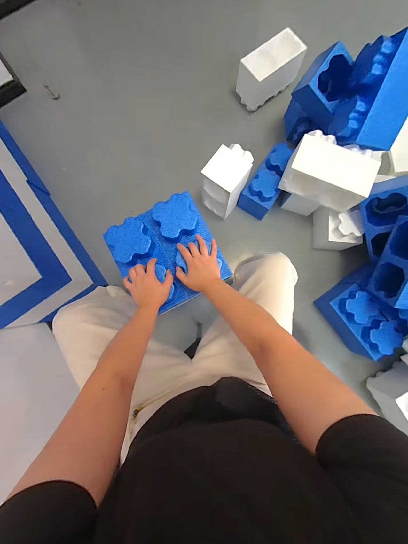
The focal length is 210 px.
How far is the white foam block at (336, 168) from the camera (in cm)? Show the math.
Edge pixels: (286, 164), (369, 194)
True span ~ 35.6 cm
Span in pixels = sqrt((369 - 286)**2 + (194 - 164)**2) = 88 px
Distance = focal length * true span / span in pixels = 210 * 35.6 / 88 = 85.0 cm
